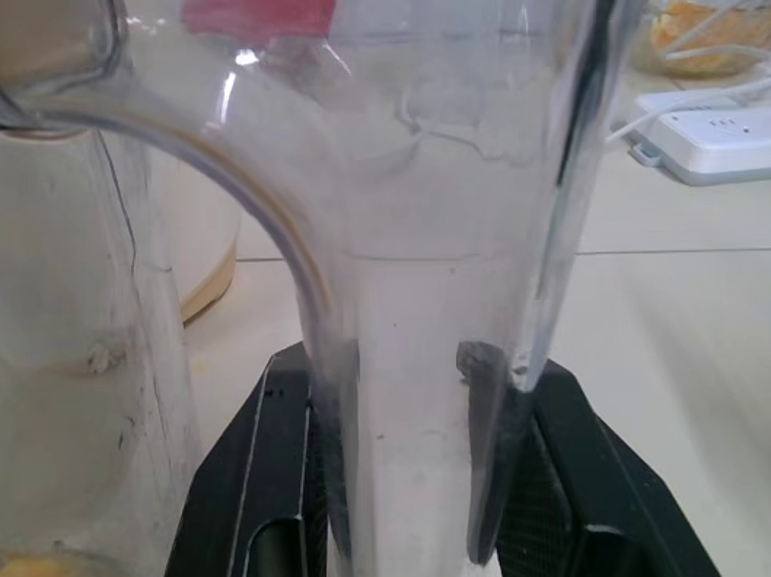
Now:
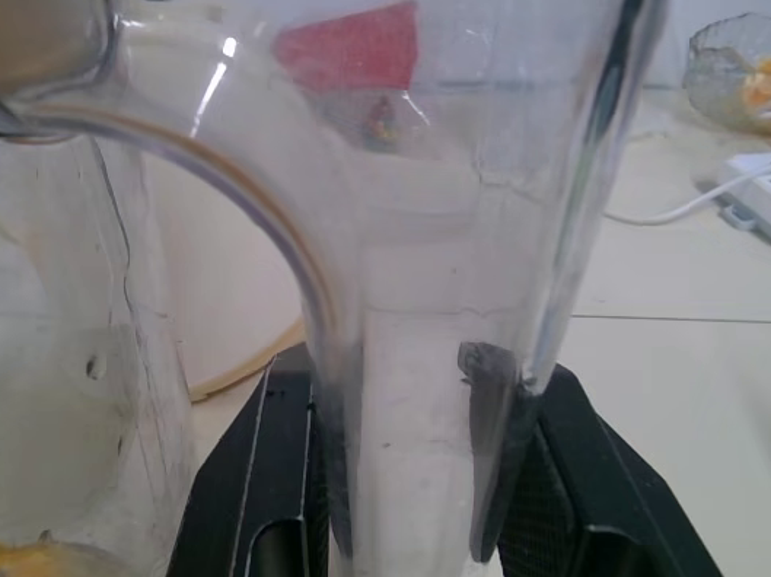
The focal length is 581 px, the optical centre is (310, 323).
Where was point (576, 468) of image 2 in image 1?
on the gripper
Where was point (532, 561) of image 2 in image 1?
on the gripper
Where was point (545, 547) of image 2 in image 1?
on the gripper
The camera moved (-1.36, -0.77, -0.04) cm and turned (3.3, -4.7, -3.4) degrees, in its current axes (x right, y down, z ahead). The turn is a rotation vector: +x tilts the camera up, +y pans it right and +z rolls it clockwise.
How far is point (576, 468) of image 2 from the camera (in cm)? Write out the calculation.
Same point in image 1: it moves with the camera, so can't triangulate
Depth ≈ 6.4 cm
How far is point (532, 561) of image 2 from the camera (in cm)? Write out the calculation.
Same point in image 1: it moves with the camera, so can't triangulate
Depth ≈ 6.7 cm
